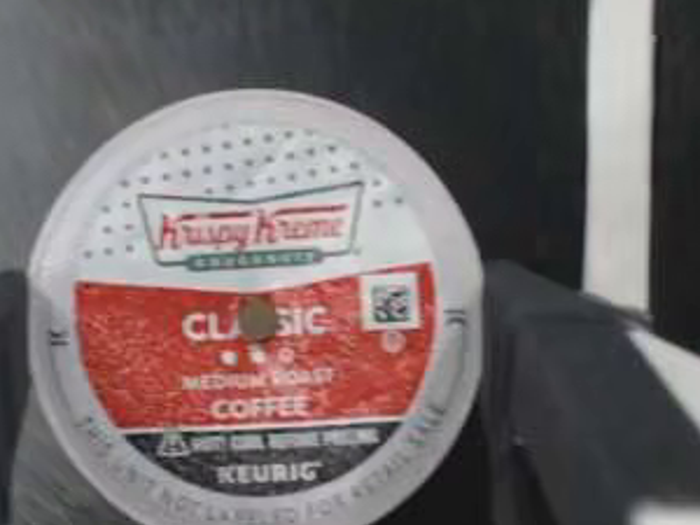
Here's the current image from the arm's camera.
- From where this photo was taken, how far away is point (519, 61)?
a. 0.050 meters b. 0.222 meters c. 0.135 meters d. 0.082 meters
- b
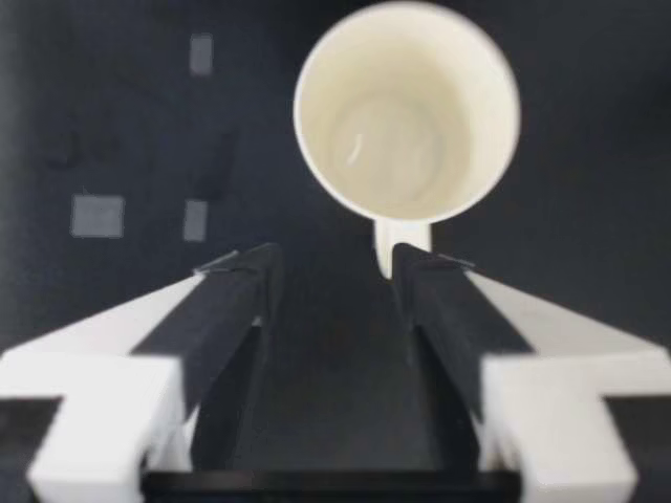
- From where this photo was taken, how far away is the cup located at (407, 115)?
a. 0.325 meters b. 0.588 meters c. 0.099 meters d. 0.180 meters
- a
